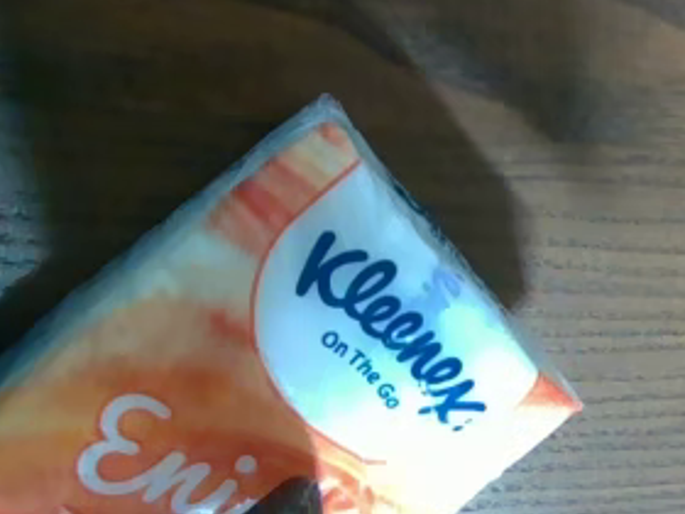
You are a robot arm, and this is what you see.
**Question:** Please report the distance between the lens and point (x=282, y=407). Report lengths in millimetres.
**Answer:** 94

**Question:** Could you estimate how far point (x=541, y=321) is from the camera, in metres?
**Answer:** 0.131

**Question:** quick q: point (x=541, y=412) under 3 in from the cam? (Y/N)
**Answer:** N

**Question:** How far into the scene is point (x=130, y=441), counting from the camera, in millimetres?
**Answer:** 94

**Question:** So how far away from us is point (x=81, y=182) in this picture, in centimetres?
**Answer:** 11.4

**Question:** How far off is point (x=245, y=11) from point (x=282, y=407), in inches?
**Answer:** 2.0

